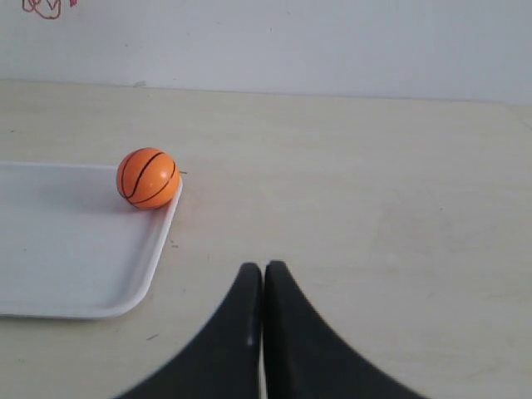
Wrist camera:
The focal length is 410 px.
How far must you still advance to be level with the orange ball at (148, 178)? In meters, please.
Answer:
Roughly 0.260 meters.
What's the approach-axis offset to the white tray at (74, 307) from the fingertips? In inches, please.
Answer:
Roughly 6.5 inches.
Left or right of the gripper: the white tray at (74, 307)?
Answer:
Left.
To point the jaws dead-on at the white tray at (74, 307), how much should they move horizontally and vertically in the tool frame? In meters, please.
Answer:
0.145 meters left, then 0.131 meters down.
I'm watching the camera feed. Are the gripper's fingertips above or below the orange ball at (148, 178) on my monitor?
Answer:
Below.
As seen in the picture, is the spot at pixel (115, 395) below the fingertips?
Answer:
Yes.
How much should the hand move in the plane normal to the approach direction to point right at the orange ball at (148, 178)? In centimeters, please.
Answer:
10.5 centimeters left, then 5.8 centimeters down.
